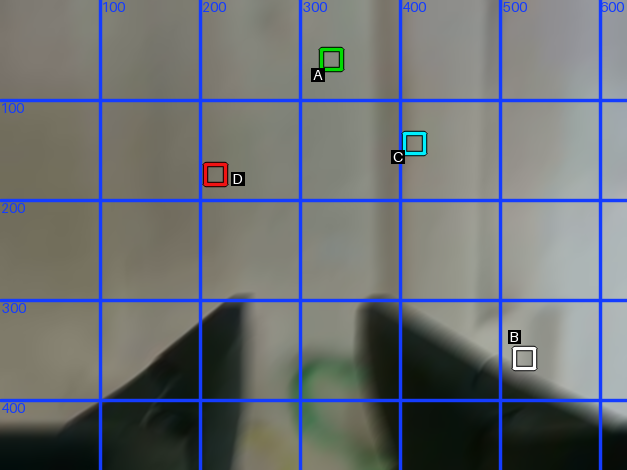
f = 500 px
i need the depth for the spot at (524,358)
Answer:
The depth is 210 mm.
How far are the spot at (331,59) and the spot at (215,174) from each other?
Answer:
Somewhere around 49 mm.
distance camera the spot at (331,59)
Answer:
The depth is 151 mm.
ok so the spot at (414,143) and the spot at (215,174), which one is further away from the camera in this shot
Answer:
The spot at (414,143) lies farther out.
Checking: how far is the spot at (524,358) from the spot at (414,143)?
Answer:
Looks like 104 mm.
